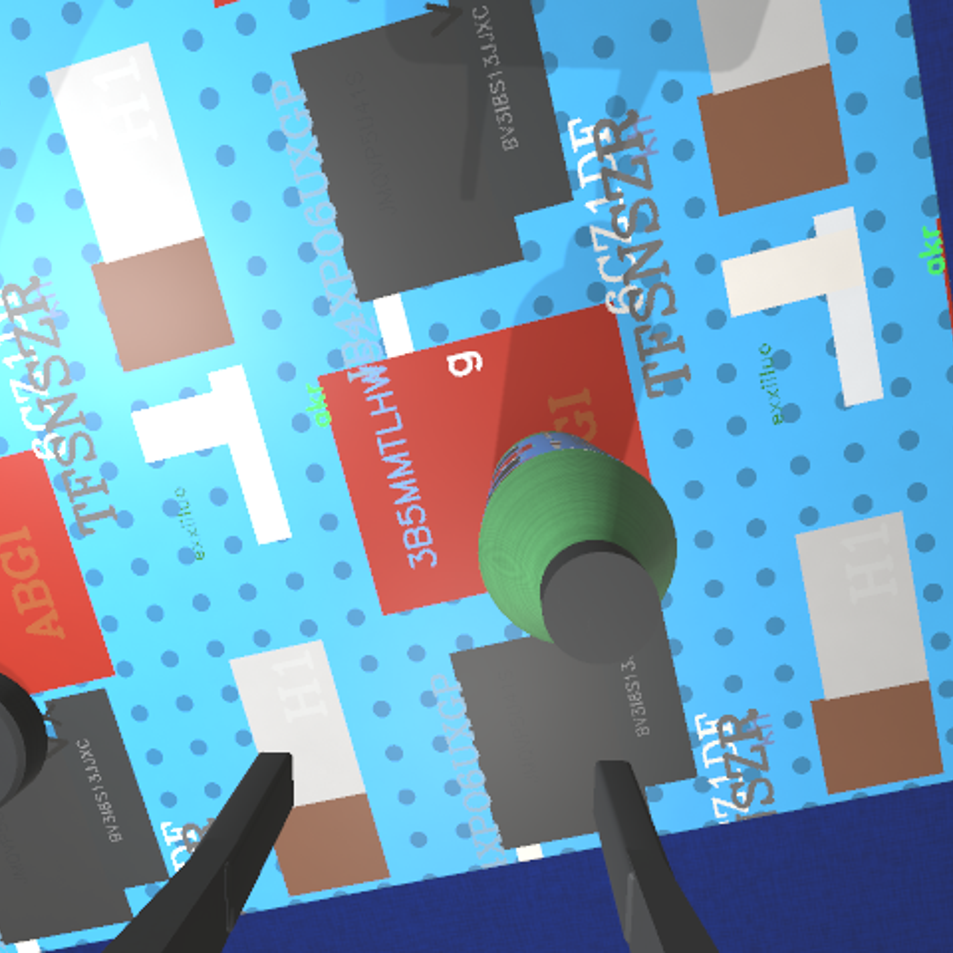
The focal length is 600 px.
**Question:** How far do the arm's fingertips sit from the bottle? Reply in plain English.
**Answer:** Roughly 6.5 cm.

**Question:** Work out how far left or right the surface at [76, 705] is from the claw. Reply in plain English.
**Answer:** For the surface at [76, 705]: 24.7 cm to the left.

**Question:** What two moves in the plane normal to the approach direction would put the TCP in line with the surface at [263, 449]? Reply in plain English.
**Answer:** 12.2 cm to the left and 3.8 cm up, then it's aligned.

**Question:** In the left-right direction, how far is the surface at [676, 290] from the fingers? Reply in plain English.
**Answer:** 10.7 cm to the right, roughly.

**Question:** How far must the jaws travel forward to reach the level of the surface at [76, 705]? Reply in plain English.
**Answer:** About 25.1 cm, forward only.

**Question:** In this wrist-cam shot, should you move up or down to point straight at the surface at [676, 290]? Reply in plain English.
**Answer:** The gripper should go up.

